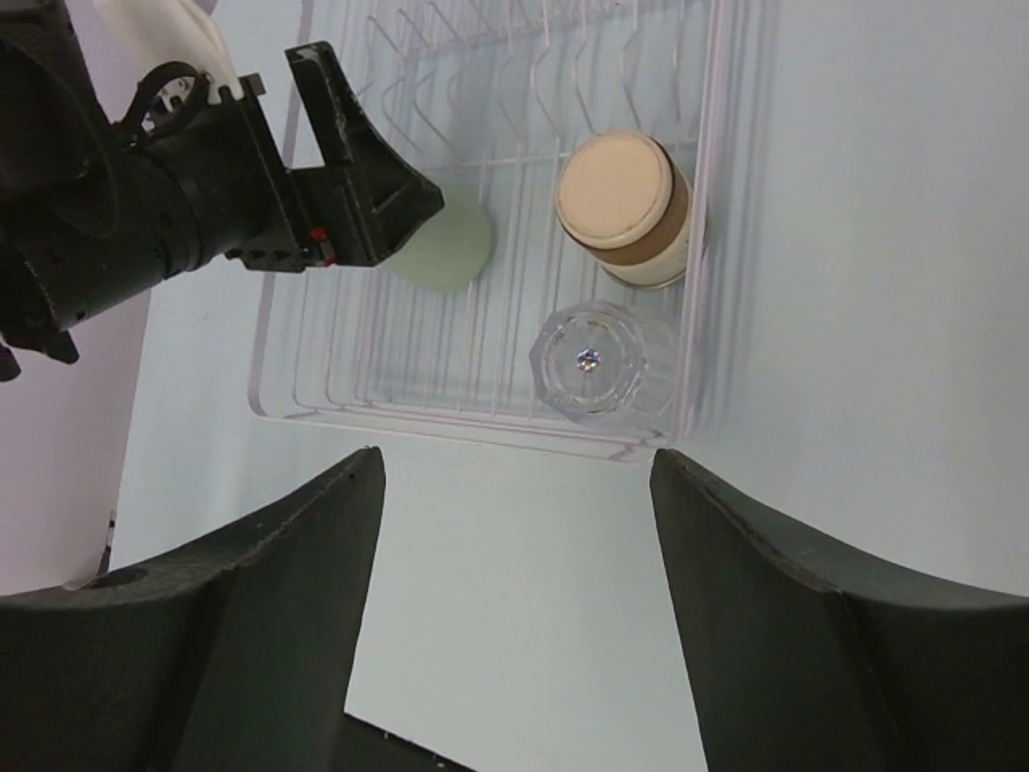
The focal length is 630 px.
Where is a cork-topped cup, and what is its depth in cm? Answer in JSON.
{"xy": [623, 193], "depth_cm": 33.3}
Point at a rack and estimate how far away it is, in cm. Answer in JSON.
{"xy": [484, 89], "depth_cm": 51.4}
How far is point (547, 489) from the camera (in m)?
0.45
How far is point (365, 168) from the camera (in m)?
0.31
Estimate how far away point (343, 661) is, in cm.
11.8
